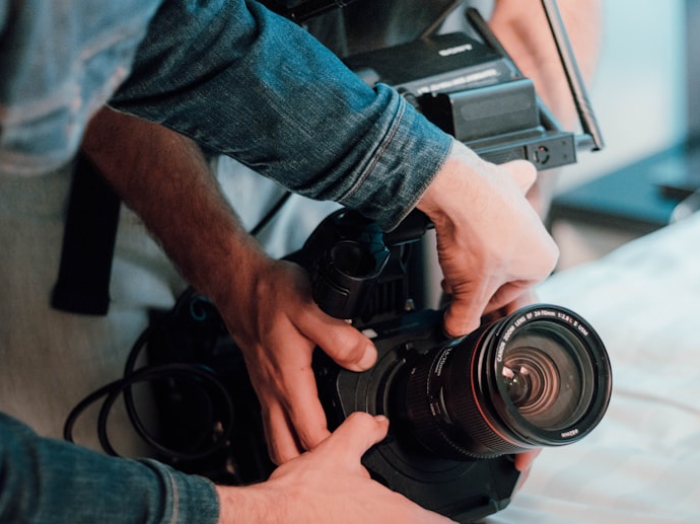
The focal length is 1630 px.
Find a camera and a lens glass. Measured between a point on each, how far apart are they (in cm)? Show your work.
Camera: at (411, 343), depth ~ 106.9 cm
Lens glass: at (548, 375), depth ~ 103.9 cm
Difference across the image ~ 9.1 cm
Depth difference = 106.9 - 103.9 = 3.0 cm
Total distance = sqrt(difference across the image**2 + depth difference**2) = sqrt(9.1**2 + 3.0**2) = 9.6 cm
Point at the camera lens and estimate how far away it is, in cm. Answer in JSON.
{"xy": [509, 386], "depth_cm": 103.7}
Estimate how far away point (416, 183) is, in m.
0.975
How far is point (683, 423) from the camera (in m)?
1.214
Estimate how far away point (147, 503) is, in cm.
87.7
